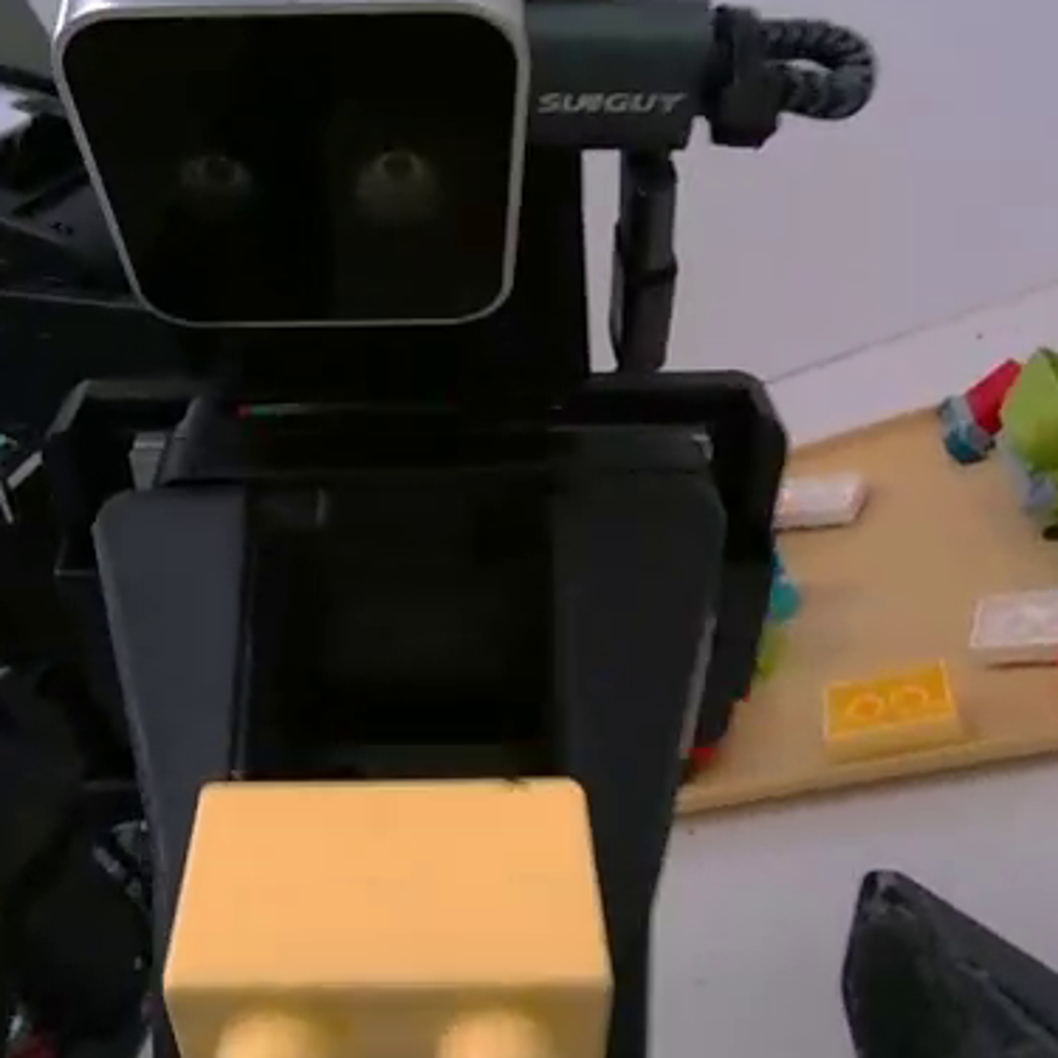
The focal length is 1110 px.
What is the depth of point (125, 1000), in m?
0.465
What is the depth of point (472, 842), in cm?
8.8
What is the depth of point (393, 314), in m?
0.128
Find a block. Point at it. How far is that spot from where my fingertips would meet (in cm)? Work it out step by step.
Where the fingertips would meet: pixel (423, 940), depth ≈ 9.5 cm
Block: pixel (393, 932), depth ≈ 8.1 cm
Forward = object depth - fingertip depth = 8.1 - 9.5 = -1.4 cm
Right of the fingertips ≈ -0.2 cm
Down from the fingertips ≈ -0.6 cm
Distance = √(forward² + right² + down²) = √((-1.4)² + (-0.2)² + (-0.6)²) = 1.5 cm
